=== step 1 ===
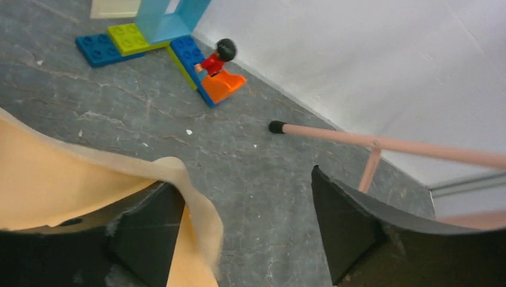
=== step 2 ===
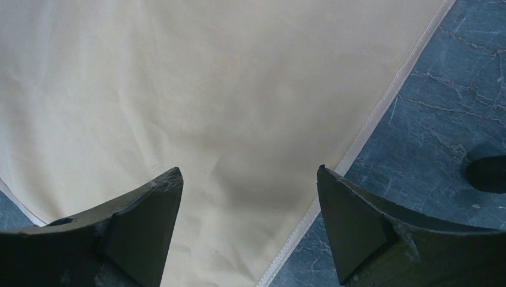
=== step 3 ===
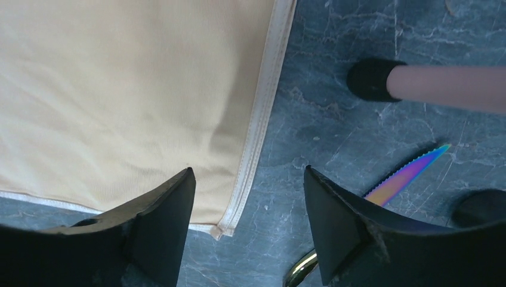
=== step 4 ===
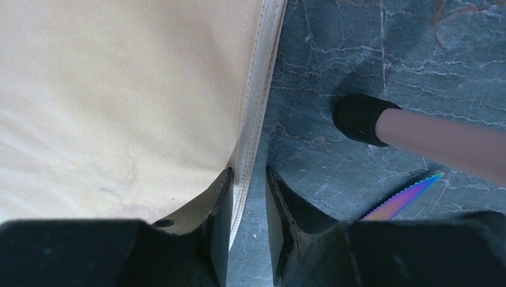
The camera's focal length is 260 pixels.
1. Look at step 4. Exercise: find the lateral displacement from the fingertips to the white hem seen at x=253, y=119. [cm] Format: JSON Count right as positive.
{"right_cm": 0.3}
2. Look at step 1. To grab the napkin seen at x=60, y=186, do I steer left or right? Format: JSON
{"value": "left"}
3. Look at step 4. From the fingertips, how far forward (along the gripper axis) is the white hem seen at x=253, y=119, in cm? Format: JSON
{"value_cm": 0.9}
